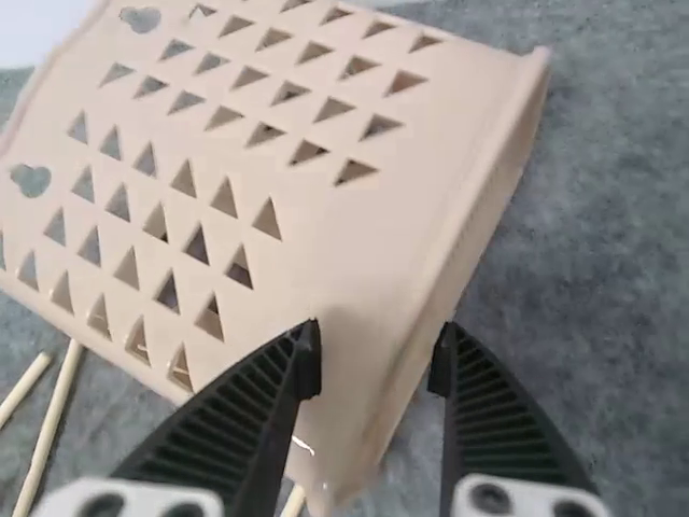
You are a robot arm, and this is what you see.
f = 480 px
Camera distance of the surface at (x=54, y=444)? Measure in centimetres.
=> About 20.7 cm.
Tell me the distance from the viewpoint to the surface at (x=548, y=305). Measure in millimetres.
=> About 180 mm.
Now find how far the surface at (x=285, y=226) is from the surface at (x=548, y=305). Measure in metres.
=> About 0.101 m.
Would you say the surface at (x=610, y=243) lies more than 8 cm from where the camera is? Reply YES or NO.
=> YES.
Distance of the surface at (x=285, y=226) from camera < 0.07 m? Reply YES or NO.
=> NO.
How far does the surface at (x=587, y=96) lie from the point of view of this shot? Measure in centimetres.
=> About 20.2 cm.
